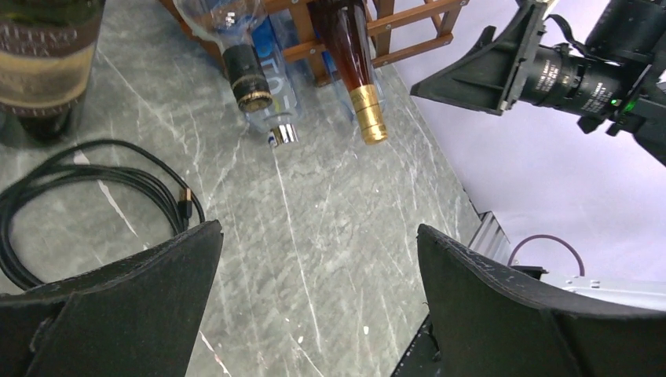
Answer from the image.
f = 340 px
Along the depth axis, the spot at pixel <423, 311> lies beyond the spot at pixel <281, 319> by 157 mm.
